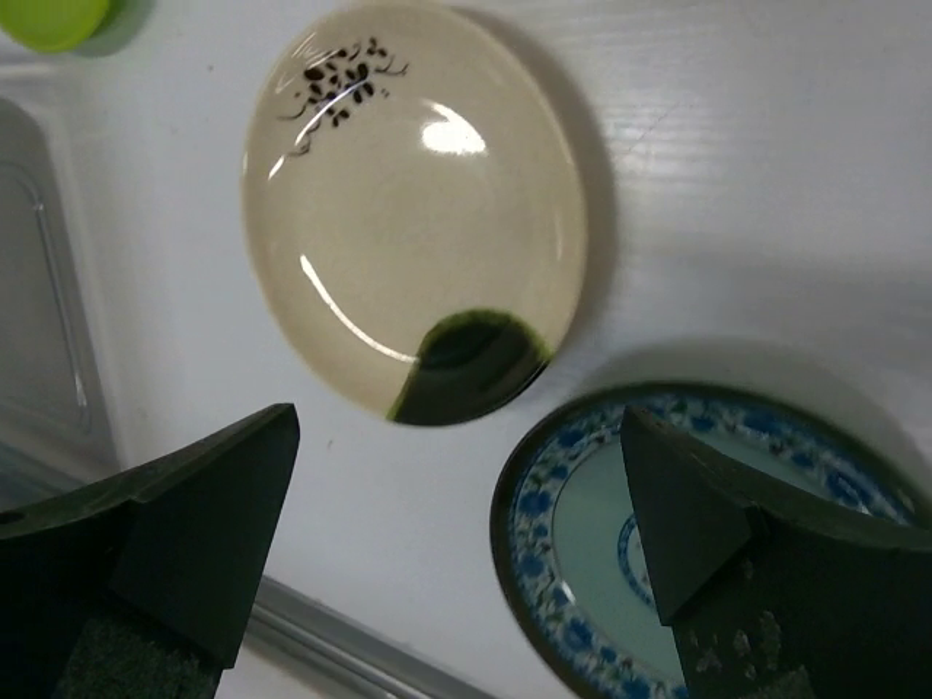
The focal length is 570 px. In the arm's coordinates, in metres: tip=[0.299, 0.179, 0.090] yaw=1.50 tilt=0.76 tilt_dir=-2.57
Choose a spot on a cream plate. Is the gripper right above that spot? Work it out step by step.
Cream plate: pixel (412, 188)
Where the gripper would land: (546, 360)
Gap right in the picture ≈ -0.061 m
Gap up in the picture ≈ 0.057 m
Picture right, in the arm's axes = (cos(yaw), sin(yaw)) = (cos(1.50), sin(1.50)) = (0.071, 0.997)
Picture up, in the arm's axes = (-sin(yaw), cos(yaw)) = (-0.997, 0.071)
Move = gap right × picture right + gap up × picture up = -0.061 × (0.071, 0.997) + 0.057 × (-0.997, 0.071) = (-0.061, -0.057) m
Goal = tip + move = (0.299, 0.179) + (-0.061, -0.057) = (0.238, 0.122) m
Length of the move = √((-0.061)² + (-0.057)²) = 0.083 m
Lined up (within 0.02 m)? 0.083 ≥ 0.02, so no
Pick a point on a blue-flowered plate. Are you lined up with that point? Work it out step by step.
Blue-flowered plate: pixel (571, 568)
Where the gripper would land: (546, 360)
Gap right in the picture ≈ 0.008 m
Gap up in the picture ≈ -0.089 m
Picture right, in the arm's axes = (cos(yaw), sin(yaw)) = (cos(1.50), sin(1.50)) = (0.071, 0.997)
Picture up, in the arm's axes = (-sin(yaw), cos(yaw)) = (-0.997, 0.071)
Move = gap right × picture right + gap up × picture up = 0.008 × (0.071, 0.997) + (-0.089) × (-0.997, 0.071) = (0.089, 0.002) m
Goal = tip + move = (0.299, 0.179) + (0.089, 0.002) = (0.388, 0.181) m
Length of the move = √(0.089² + 0.002²) = 0.089 m
Lined up (within 0.02 m)? 0.089 ≥ 0.02, so no
